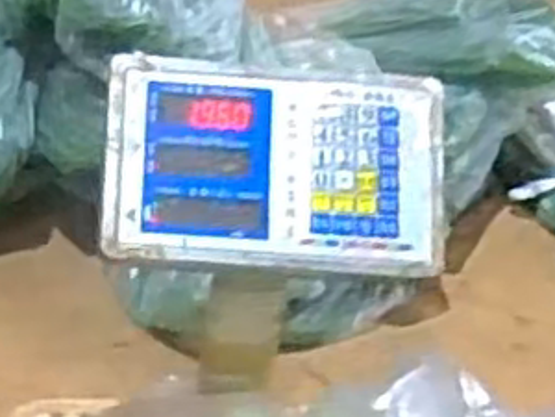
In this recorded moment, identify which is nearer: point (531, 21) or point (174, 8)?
point (174, 8)

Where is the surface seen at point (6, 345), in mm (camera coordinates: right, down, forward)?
(-327, 166, 1371)

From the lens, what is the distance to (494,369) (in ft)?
5.012

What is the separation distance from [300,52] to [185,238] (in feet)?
2.603

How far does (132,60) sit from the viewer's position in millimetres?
812

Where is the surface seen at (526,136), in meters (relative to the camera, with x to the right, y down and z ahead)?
(0.364, -0.106, 1.779)

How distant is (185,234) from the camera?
79.6 centimetres

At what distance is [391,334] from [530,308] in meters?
0.229

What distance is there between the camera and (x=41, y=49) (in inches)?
58.19

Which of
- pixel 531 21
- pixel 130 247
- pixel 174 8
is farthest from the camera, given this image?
pixel 531 21

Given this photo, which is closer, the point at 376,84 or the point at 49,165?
the point at 376,84

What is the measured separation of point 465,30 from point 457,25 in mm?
18

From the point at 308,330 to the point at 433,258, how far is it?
63.5 centimetres

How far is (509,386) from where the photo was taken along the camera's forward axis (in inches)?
59.68

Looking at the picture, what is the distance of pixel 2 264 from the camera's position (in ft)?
4.851

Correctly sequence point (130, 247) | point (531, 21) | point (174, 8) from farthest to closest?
point (531, 21) → point (174, 8) → point (130, 247)

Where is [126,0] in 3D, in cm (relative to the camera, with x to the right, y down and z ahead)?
(-18.0, -24.8, 138.1)

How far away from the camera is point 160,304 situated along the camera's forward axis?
4.609 ft

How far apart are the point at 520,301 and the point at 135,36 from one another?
25.56 inches

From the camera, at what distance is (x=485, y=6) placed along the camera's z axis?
1662 millimetres

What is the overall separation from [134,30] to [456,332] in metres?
0.571

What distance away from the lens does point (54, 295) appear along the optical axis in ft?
4.737

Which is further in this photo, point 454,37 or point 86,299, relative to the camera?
point 454,37
